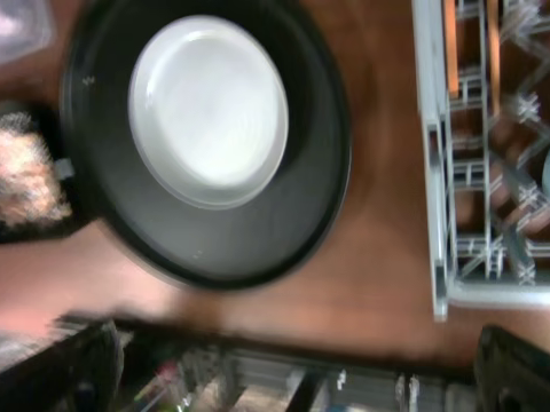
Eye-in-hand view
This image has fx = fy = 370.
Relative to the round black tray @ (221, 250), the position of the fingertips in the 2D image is lower.
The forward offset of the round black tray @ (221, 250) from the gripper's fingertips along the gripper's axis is 31.4 cm.
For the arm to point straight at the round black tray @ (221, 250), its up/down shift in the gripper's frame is 16.5 cm down.
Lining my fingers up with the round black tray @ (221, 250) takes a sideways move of 9.2 cm to the left.
